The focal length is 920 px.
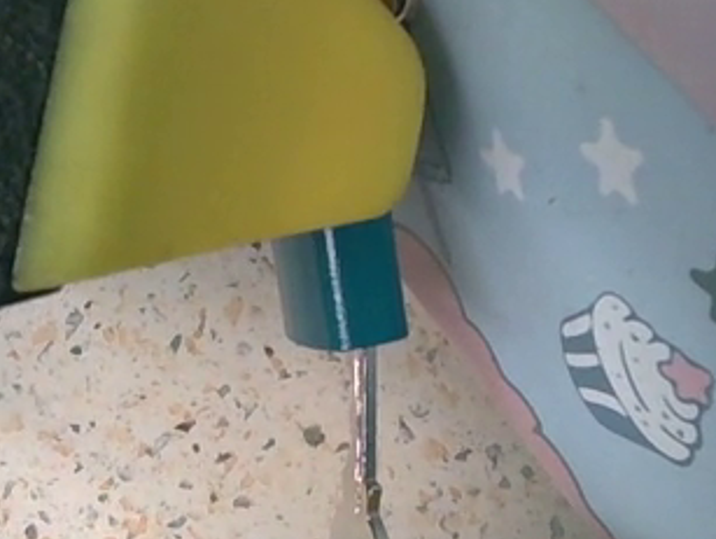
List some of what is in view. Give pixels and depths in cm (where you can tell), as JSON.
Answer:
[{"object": "thin key", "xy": [360, 439]}, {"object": "teal padlock", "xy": [344, 288], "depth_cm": 8.3}]

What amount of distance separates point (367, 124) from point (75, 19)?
29 mm

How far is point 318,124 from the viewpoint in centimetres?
7.3

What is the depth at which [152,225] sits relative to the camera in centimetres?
6.1

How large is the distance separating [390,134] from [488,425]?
0.082m

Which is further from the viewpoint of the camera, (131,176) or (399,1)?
(399,1)

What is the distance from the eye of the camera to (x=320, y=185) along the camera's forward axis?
0.075 meters

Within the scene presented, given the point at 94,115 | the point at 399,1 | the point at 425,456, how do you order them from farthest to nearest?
the point at 425,456 → the point at 399,1 → the point at 94,115

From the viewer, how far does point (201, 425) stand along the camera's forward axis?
6.24 inches

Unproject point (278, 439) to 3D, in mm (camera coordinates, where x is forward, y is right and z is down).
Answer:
(156, -14, 29)

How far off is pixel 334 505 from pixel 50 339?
6.2 centimetres

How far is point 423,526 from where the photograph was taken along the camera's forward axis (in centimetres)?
14.7

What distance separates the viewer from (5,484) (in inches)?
6.33

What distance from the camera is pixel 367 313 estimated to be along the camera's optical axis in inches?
3.29

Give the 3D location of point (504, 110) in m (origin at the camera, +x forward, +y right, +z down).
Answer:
(0.087, 0.014, -0.015)

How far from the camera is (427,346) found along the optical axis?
158 mm

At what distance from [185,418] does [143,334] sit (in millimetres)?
18

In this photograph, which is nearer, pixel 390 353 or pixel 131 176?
pixel 131 176
